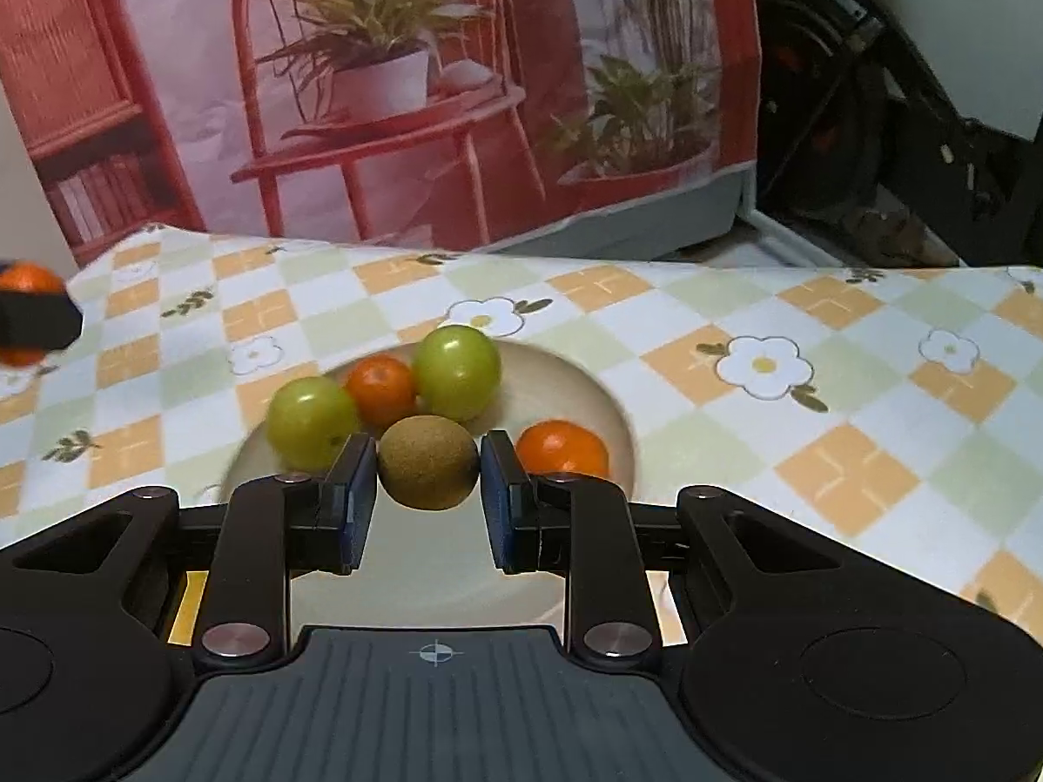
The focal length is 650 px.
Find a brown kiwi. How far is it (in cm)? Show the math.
Pixel: (429, 462)
Endpoints: (427, 414), (427, 510)
Apparent size = 510 - 414 = 96 px
Actual size ≈ 2.1 cm
Distance = focal length · actual size / apparent size = 650 · 2.1 / 96 = 14.2 cm
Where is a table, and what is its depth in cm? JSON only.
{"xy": [849, 385], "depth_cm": 29.6}
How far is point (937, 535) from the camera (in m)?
0.21
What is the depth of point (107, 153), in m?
0.82
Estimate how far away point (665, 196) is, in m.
1.16
